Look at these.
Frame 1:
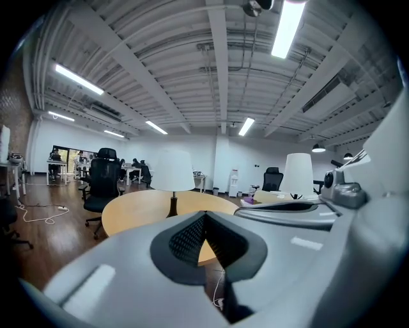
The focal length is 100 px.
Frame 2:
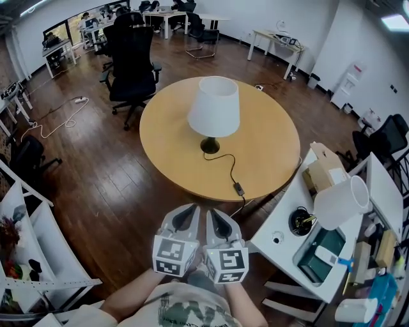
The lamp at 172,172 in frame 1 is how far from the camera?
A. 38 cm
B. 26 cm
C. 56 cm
A
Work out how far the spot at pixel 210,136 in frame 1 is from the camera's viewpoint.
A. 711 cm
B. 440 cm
B
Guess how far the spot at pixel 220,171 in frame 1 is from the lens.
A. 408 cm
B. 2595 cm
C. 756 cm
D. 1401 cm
A
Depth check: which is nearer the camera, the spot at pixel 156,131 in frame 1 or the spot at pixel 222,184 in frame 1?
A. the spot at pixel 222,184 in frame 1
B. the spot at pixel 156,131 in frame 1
A
